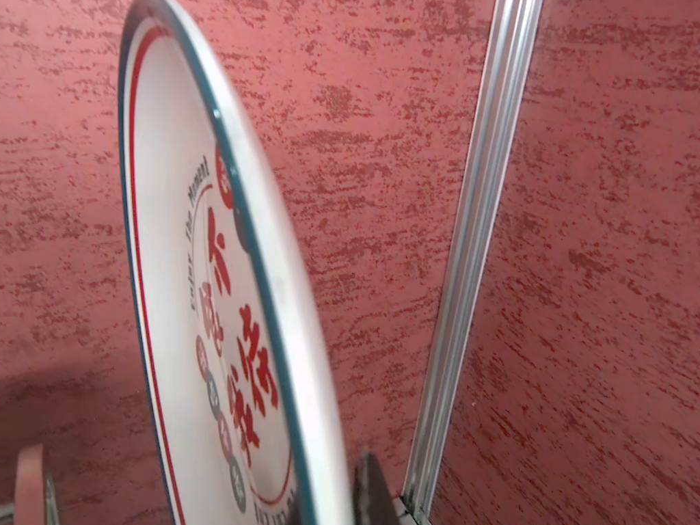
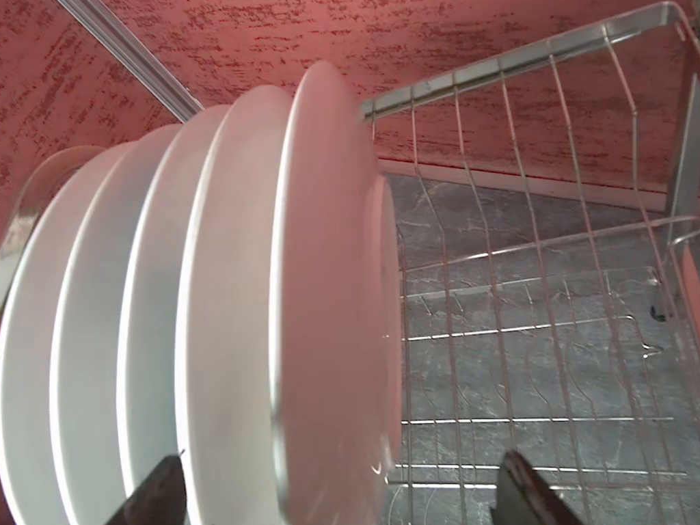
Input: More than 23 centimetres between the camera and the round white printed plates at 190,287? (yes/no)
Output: No.
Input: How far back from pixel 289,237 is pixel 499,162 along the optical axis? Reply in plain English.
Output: by 48.0 centimetres
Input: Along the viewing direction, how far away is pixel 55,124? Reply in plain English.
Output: About 65.6 centimetres.
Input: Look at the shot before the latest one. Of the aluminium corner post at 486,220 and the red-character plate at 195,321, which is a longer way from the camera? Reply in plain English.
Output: Farther: the aluminium corner post
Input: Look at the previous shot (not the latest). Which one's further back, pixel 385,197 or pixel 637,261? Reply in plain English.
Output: Farther: pixel 385,197
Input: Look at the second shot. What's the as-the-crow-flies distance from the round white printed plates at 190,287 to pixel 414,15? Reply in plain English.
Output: ~39.5 centimetres
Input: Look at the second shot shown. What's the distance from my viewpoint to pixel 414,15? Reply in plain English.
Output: Estimated at 42.1 centimetres.
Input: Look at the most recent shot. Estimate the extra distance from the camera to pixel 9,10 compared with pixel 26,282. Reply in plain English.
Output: Something like 44.0 centimetres.
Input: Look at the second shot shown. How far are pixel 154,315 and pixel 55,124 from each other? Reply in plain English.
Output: It comes to 69.2 centimetres.
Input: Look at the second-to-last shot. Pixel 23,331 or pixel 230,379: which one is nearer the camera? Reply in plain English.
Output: Pixel 230,379, it seems.
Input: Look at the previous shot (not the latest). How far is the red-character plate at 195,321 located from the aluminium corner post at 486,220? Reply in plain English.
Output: About 45.8 centimetres, straight-line.
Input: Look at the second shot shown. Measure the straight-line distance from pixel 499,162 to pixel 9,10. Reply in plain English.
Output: About 67.7 centimetres, straight-line.
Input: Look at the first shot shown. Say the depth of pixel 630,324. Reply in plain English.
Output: Close to 44.7 centimetres.
